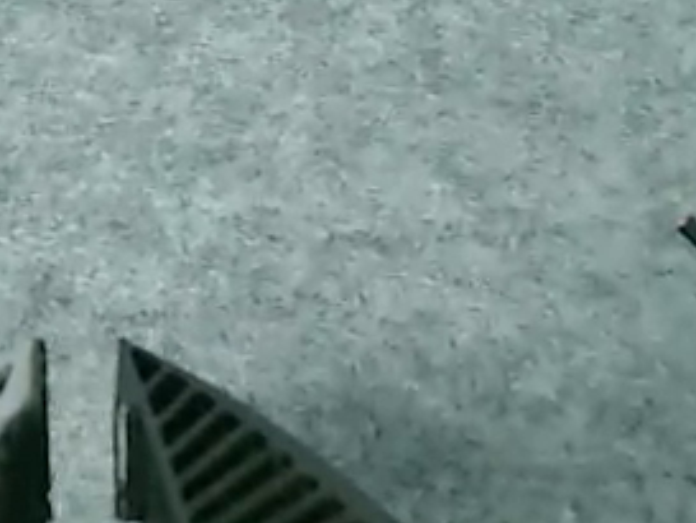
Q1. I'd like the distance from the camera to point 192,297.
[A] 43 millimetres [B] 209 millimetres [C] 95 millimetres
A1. [B]

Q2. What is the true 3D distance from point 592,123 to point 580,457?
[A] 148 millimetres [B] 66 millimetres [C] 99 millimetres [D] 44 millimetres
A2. [B]

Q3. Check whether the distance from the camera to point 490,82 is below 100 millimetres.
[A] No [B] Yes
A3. [A]

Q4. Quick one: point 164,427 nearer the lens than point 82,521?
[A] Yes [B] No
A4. [A]

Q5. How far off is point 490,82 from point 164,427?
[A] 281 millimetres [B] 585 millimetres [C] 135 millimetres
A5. [C]

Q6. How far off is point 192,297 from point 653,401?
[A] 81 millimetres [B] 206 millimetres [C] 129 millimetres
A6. [A]

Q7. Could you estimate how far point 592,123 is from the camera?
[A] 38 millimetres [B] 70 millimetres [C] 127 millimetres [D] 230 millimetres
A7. [D]

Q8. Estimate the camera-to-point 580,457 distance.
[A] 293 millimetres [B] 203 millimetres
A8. [B]

